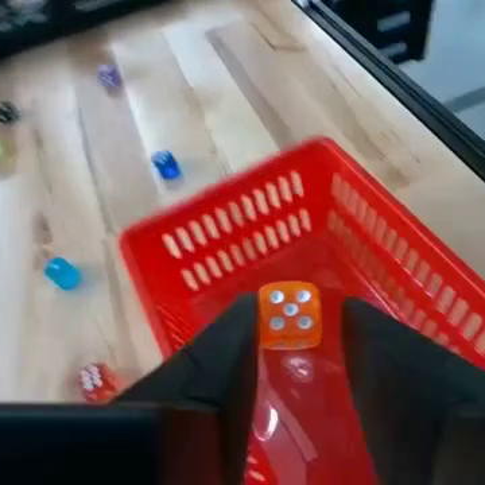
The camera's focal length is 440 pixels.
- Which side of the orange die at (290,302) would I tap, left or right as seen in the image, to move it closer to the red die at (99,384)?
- right
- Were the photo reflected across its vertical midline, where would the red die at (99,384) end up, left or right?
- right
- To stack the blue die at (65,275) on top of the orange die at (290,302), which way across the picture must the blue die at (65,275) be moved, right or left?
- right
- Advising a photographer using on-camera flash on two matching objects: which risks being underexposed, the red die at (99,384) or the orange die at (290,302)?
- the red die
